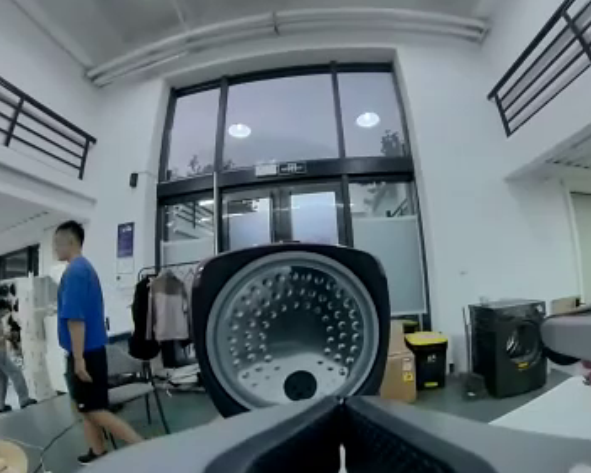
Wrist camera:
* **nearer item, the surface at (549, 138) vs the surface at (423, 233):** surface at (549, 138)
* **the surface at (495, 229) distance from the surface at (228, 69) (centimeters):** 429
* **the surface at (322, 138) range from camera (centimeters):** 329
